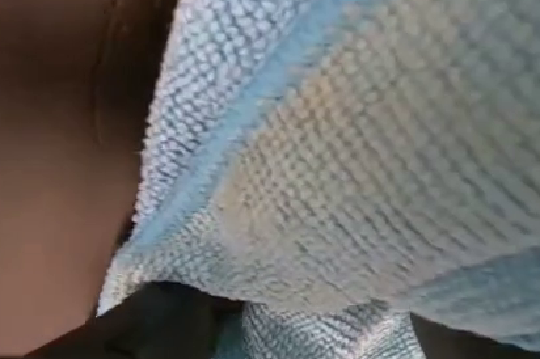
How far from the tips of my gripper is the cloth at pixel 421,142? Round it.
approx. 6 cm
